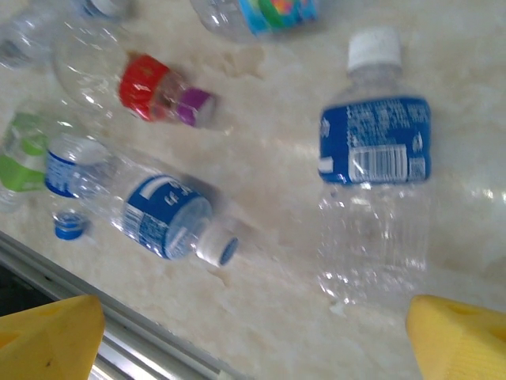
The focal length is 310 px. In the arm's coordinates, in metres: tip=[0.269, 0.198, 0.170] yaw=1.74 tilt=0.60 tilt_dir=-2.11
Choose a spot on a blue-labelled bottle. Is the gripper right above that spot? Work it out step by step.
Blue-labelled bottle: at (373, 158)
Going straight down, the gripper lands at: (352, 226)
Error right in the picture ≈ 0.021 m
Error up in the picture ≈ 0.048 m
Picture right, in the arm's axes = (cos(yaw), sin(yaw)) = (cos(1.74), sin(1.74)) = (-0.168, 0.986)
Picture up, in the arm's axes = (-sin(yaw), cos(yaw)) = (-0.986, -0.168)
Move = error right × picture right + error up × picture up = 0.021 × (-0.168, 0.986) + 0.048 × (-0.986, -0.168) = (-0.051, 0.013) m
Goal = tip + move = (0.269, 0.198) + (-0.051, 0.013) = (0.218, 0.211) m
Length of the move = √((-0.051)² + 0.013²) = 0.053 m
Lined up (within 0.02 m)? 0.053 ≥ 0.02, so no
